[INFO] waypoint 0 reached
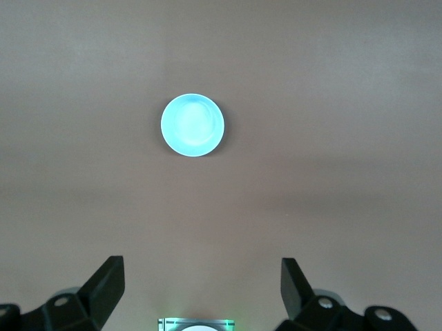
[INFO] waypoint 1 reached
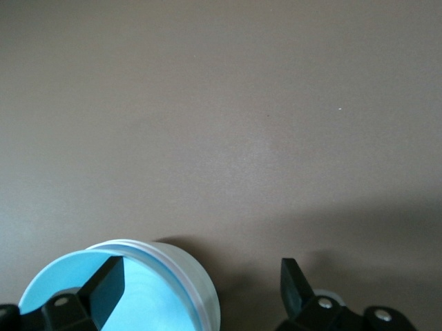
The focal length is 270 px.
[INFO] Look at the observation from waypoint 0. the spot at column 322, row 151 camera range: 56.7 cm
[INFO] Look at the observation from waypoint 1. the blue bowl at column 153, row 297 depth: 20.4 cm
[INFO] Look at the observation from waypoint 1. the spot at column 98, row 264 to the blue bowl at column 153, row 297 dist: 5.4 cm
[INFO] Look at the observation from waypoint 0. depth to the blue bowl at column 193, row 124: 55.0 cm
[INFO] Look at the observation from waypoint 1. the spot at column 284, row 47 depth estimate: 20.0 cm
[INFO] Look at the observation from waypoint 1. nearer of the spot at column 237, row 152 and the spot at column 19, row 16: The spot at column 237, row 152
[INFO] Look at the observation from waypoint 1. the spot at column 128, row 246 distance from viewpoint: 17.2 cm
